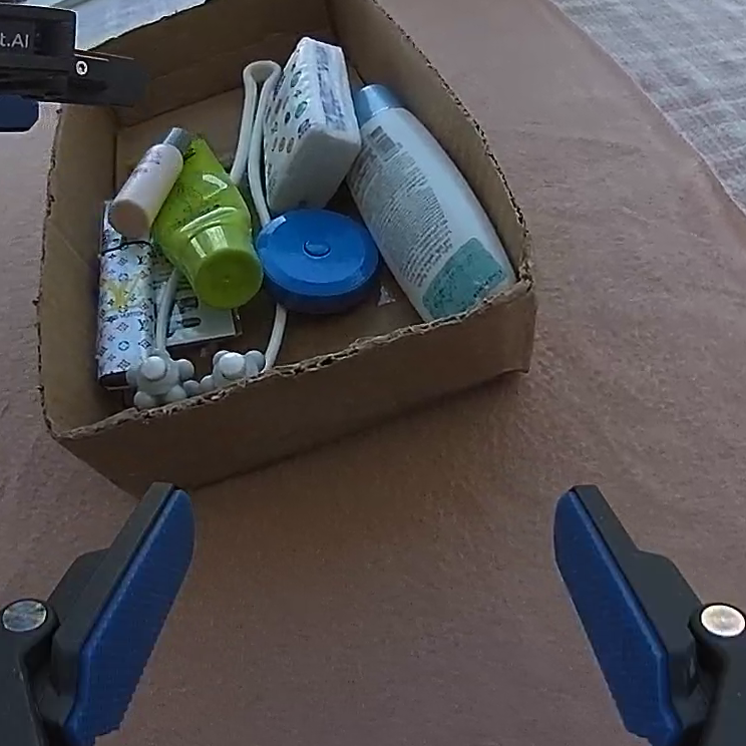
- If this photo were rotated 180 degrees, which side of the star-printed tissue pack would the grey cap seen at column 177, row 138 be on: right or left?
= right
- Which side of the image centre is crowded by the patterned case seen at column 126, row 307, left or right?
= left
- Tap the blue round tape measure on its left side, camera view. Does the blue round tape measure end up closer or farther, relative to the grey cap seen at column 177, row 138?
= farther
- Where would you grab the green tube, its left or right side, to pull it out toward the nearest side edge of the image?
= left
- With image rows numbered from the top starting at zero, is the row number of the star-printed tissue pack larger than that of the green tube?
= no
